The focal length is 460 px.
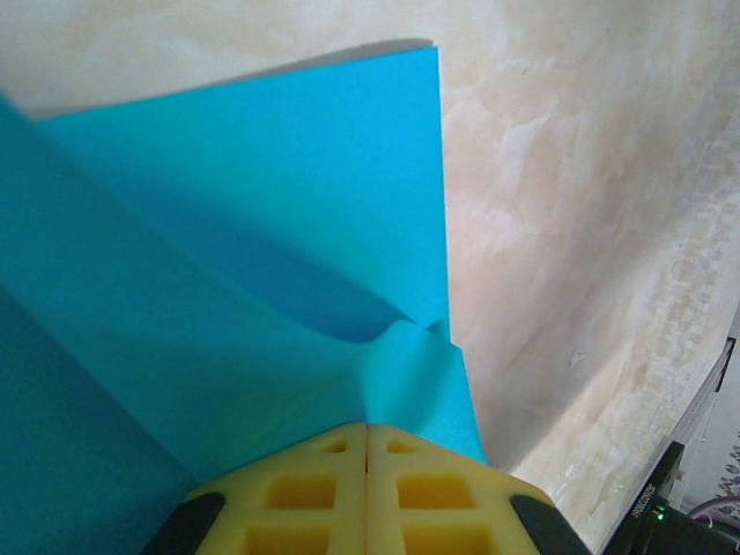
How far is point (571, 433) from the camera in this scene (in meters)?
0.197

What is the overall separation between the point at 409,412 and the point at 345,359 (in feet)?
0.085

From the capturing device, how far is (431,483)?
7.2 centimetres

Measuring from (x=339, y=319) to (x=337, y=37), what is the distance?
4.3 cm

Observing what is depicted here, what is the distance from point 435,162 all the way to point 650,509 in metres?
0.431

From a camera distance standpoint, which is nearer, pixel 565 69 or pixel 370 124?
pixel 370 124

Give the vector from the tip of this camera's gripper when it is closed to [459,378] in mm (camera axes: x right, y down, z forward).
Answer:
(23, -11, 15)

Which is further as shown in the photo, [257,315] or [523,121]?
[523,121]

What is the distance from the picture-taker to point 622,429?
265 millimetres

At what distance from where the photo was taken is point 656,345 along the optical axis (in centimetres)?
26.5

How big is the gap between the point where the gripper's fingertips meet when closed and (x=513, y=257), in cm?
6.0

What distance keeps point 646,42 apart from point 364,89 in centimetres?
11.9

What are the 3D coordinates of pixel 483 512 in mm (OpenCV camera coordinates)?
(16, 31, 60)

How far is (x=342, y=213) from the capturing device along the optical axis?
2.81 inches

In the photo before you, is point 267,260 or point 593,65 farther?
point 593,65

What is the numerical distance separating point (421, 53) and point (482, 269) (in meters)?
0.052

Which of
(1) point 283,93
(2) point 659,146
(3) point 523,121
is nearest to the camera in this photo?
(1) point 283,93

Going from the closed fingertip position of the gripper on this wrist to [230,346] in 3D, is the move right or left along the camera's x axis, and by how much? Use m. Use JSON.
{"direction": "left", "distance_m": 0.020}

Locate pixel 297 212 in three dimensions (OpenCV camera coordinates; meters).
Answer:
(-0.009, -0.010, 0.066)

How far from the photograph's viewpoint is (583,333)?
0.561ft

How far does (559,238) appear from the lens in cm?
13.2

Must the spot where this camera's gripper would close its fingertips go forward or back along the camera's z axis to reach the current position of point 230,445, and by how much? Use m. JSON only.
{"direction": "back", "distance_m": 0.024}

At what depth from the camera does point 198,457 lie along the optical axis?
2.61 inches

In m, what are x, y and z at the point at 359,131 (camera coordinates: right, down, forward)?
(-0.001, -0.023, 0.069)

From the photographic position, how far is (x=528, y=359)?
142mm

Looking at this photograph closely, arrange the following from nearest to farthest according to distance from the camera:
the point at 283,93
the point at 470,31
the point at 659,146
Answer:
the point at 283,93, the point at 470,31, the point at 659,146

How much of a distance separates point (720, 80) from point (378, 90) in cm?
21.4
